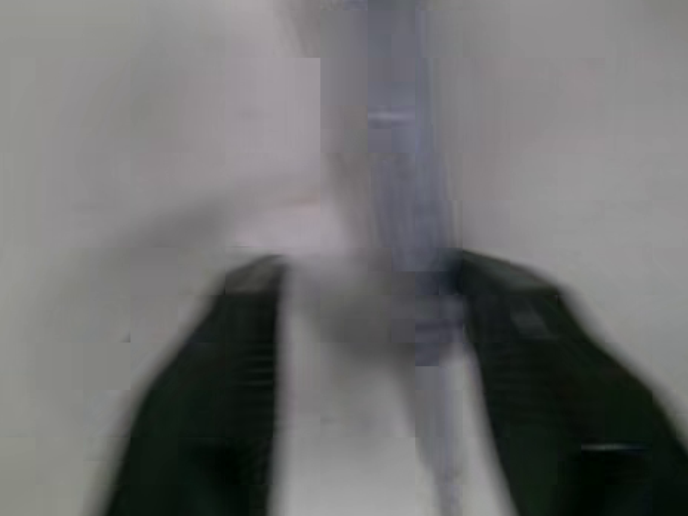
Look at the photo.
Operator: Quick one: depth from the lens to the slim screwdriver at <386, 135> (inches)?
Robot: Its depth is about 3.5 in.
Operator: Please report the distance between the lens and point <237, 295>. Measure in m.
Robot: Its depth is about 0.079 m.
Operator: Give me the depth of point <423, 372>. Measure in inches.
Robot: I'd say 4.2 in.
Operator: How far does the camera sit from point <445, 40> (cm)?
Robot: 8.2 cm, roughly.
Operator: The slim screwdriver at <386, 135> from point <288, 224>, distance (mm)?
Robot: Around 22 mm.
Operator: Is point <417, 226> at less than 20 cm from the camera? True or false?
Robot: True.
